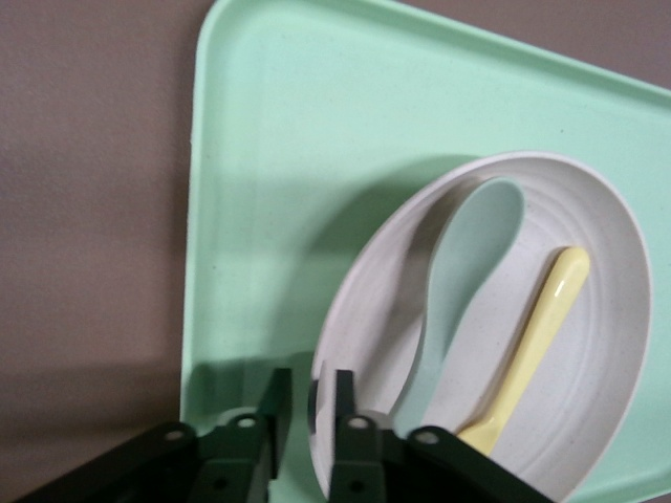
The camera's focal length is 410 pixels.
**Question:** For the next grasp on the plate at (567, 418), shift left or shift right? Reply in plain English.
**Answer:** From what I can see, right.

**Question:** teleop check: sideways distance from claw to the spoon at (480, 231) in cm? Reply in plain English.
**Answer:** Around 7.2 centimeters right.

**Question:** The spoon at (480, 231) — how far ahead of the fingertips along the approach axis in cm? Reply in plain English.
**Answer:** 1.9 centimeters in the pointing direction.

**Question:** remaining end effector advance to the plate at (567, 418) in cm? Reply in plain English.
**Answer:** Estimated 6.5 centimeters.

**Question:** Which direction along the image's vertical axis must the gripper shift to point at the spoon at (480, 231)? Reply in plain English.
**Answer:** Go up.

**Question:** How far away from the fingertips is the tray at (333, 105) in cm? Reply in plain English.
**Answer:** My estimate: 12.1 centimeters.

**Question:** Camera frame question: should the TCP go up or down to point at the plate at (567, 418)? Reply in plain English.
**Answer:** Down, as the camera sees it.

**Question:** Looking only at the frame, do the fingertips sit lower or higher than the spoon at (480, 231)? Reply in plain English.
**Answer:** The fingertips are lower in the frame.

